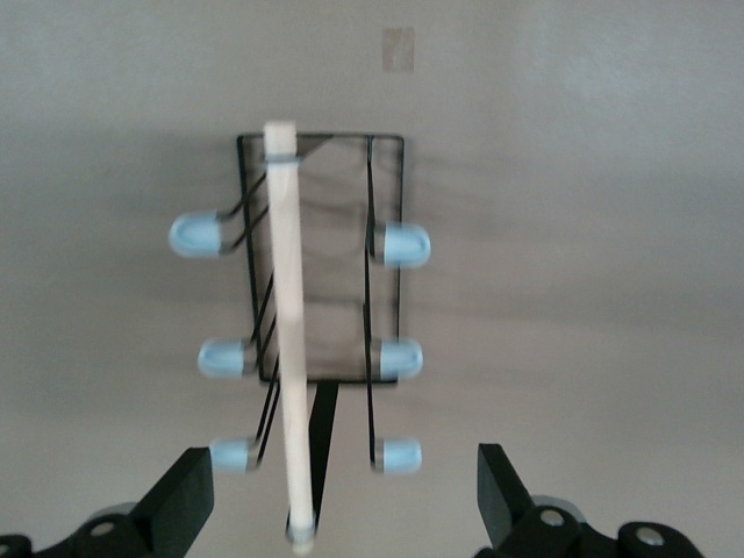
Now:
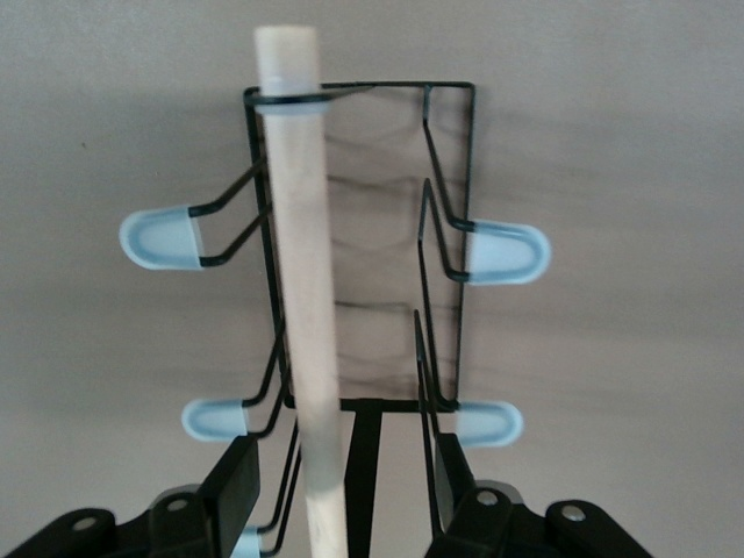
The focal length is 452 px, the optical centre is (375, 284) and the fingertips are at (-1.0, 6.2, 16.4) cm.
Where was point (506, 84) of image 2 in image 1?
[426, 137]
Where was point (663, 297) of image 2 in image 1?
[547, 291]
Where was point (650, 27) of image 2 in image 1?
[521, 103]
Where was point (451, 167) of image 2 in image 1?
[389, 195]
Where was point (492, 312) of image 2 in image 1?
[422, 305]
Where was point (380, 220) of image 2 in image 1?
[336, 233]
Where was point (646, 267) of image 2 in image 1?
[533, 270]
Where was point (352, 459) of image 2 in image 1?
[314, 418]
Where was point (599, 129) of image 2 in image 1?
[492, 170]
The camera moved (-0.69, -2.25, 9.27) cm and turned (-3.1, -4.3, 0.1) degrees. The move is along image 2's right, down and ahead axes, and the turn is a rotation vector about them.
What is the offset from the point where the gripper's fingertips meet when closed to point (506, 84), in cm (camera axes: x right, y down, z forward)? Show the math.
Match in image 1: (426, 137)
Lens distortion: small
Without the rotation = (426, 137) rotated by (3.1, 4.3, -0.1) degrees = (462, 107)
Disparity in x = 462 - 506 = -44 px
Pixels from centre = 462 - 375 = 87 px
Depth = (focal length · move right - pixels from centre · move ahead) / disparity = (452 · (-0.69) - 87 · 9.27) / (-44) = (-311.88 - 806.49) / (-44) = -1118.37 / (-44) = 25.4 cm
Right of the camera = (x - centre x) · depth / focal length = (506 - 375) · 25.4 / 452 = 7.4 cm
Down from the camera = (y - centre y) · depth / focal length = (84 - 284) · 25.4 / 452 = -11.2 cm
From the fingertips = (right, down, depth) - fingertips = (7.4, -11.2, 25.4) - (-1.0, 6.2, 16.4) = (8.4, -17.4, 9.0) cm
If I closed now, would that point be between the fingertips? no
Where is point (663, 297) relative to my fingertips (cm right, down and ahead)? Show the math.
Match in image 1: (547, 291)
Lens distortion: small
Without the rotation = (547, 291) rotated by (3.1, 4.3, -0.1) degrees = (587, 266)
Disparity in x = 587 - 663 = -76 px
Pixels from centre = 587 - 375 = 212 px
Depth = (focal length · move right - pixels from centre · move ahead) / disparity = (452 · (-0.69) - 212 · 9.27) / (-76) = (-311.88 - 1965.24) / (-76) = -2277.12 / (-76) = 30.0 cm
Right of the camera ≈ 19.3 cm
Down from the camera ≈ 0.9 cm
From the fingertips = (right, down, depth) - fingertips = (19.3, 0.9, 30.0) - (-1.0, 6.2, 16.4) = (20.3, -5.3, 13.6) cm
If I closed now, would that point be between the fingertips? no
